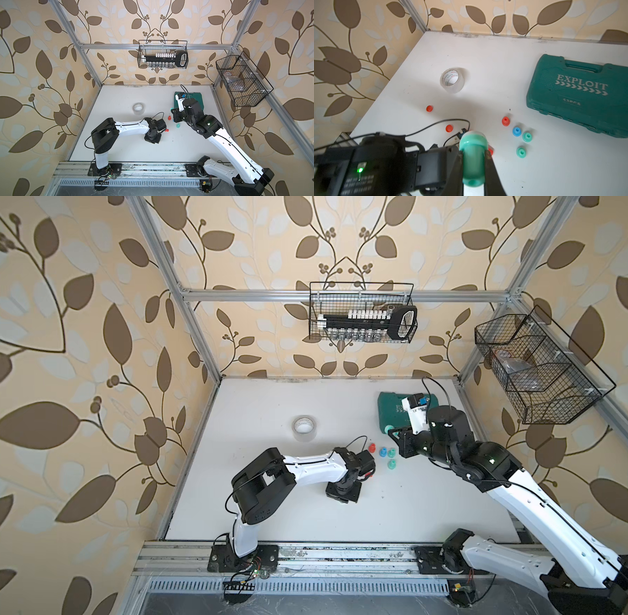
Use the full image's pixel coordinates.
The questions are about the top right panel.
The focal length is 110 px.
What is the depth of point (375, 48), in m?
0.593
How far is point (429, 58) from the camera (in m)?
0.630
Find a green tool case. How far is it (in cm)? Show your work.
Position in the image: (577, 95)
Edge pixels: (575, 123), (587, 62)
Apparent size = √((587 - 575)² + (123 - 62)²) = 62 px
Actual size ≈ 18.6 cm
Depth = focal length × actual size / apparent size = 110 × 18.6 / 62 = 33.0 cm
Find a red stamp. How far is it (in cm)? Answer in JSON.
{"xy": [505, 121], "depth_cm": 35.6}
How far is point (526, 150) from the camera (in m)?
0.331
